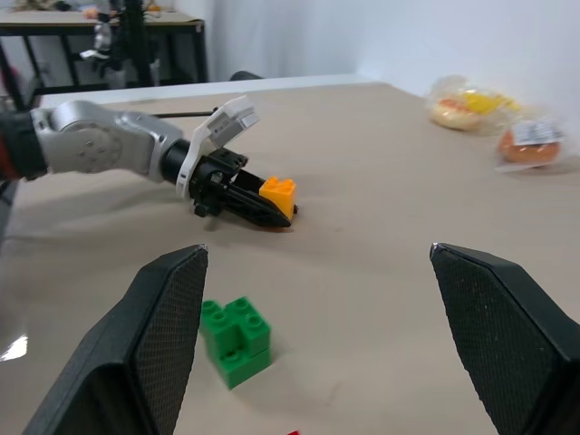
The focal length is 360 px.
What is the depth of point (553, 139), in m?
0.516
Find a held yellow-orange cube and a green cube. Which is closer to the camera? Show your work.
Held yellow-orange cube: at (276, 193), depth ~ 34.8 cm
Green cube: at (237, 339), depth ~ 21.2 cm
Comparison: 21.2 < 34.8
Closer to the camera: green cube
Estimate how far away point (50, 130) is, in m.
0.305
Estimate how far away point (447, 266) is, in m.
0.094
